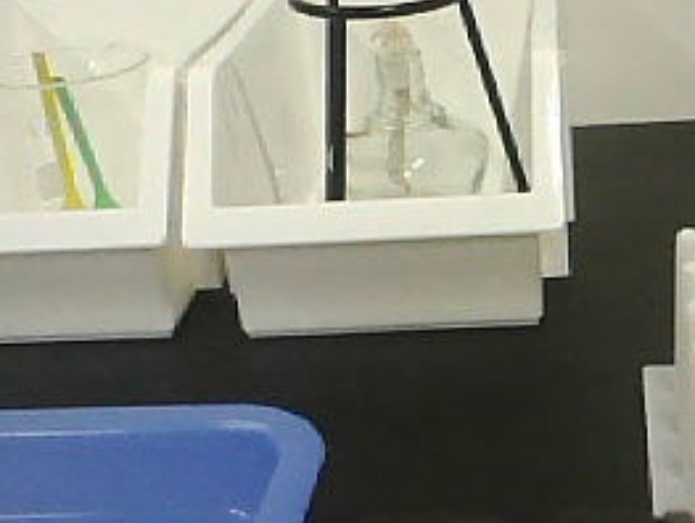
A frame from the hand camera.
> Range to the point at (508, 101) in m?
approximately 0.694 m
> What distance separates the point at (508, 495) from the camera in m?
approximately 0.440 m
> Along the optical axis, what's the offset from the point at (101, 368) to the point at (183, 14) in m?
approximately 0.170 m
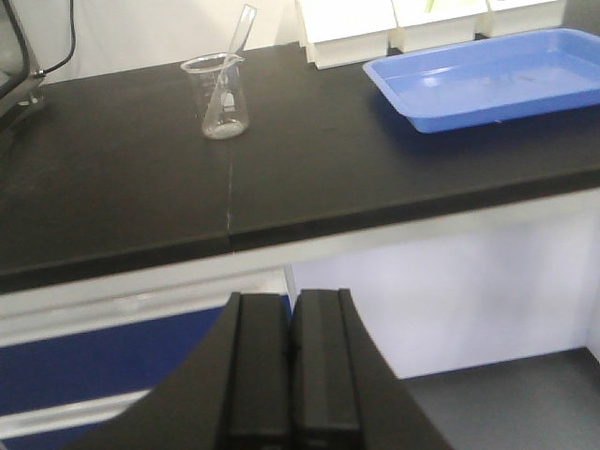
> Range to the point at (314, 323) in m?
approximately 0.105 m
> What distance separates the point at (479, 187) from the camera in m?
approximately 0.436 m
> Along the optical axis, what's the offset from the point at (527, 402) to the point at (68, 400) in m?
approximately -0.493 m
